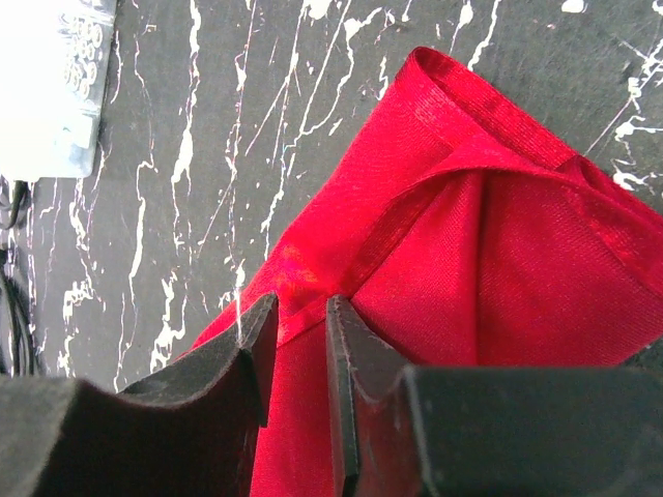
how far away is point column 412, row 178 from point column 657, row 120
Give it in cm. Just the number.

5.4

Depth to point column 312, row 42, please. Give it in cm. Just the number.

15.8

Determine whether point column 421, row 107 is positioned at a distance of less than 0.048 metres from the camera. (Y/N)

N.

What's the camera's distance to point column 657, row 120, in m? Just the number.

0.096

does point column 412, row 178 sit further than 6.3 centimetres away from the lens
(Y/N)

Y.

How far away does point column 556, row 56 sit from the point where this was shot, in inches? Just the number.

4.3

